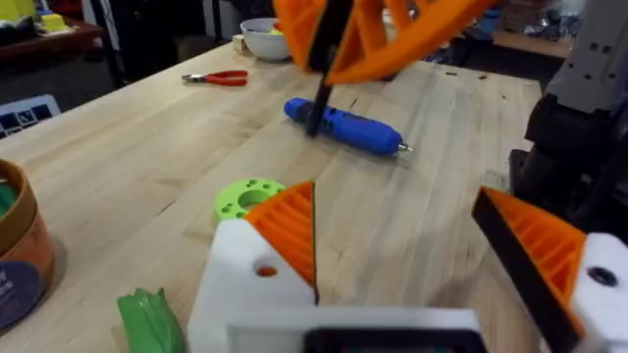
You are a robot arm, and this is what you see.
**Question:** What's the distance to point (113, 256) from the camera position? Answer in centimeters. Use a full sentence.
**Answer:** Point (113, 256) has a depth from the camera of 36.2 cm.

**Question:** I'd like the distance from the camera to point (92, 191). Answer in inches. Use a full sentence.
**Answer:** Measured from the camera, point (92, 191) is 17.4 in away.

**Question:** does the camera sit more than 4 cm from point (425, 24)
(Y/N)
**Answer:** Y

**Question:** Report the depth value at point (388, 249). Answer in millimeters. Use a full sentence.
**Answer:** The depth of point (388, 249) is 387 mm.

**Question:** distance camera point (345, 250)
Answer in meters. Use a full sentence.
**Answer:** From the viewpoint of this photo, point (345, 250) is 0.383 m away.

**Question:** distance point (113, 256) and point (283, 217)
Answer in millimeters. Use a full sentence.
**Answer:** The straight-line distance between point (113, 256) and point (283, 217) is 277 mm.

